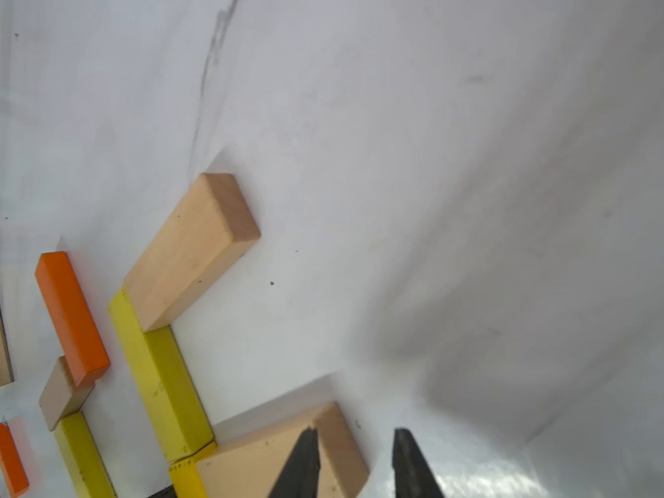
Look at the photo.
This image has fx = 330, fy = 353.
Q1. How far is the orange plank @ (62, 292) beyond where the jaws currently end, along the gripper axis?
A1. ~128 millimetres.

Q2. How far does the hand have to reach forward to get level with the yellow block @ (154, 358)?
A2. ~62 millimetres.

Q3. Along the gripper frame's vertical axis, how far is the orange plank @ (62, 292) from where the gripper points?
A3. Down by 29 millimetres.

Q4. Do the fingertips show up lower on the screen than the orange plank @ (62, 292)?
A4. Yes.

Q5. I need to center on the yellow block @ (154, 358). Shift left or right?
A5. Left.

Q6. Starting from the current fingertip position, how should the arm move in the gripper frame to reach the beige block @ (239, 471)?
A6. Left by 46 millimetres, down by 42 millimetres, forward by 22 millimetres.

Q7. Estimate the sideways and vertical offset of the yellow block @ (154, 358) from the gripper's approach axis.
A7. Left by 98 millimetres, down by 23 millimetres.

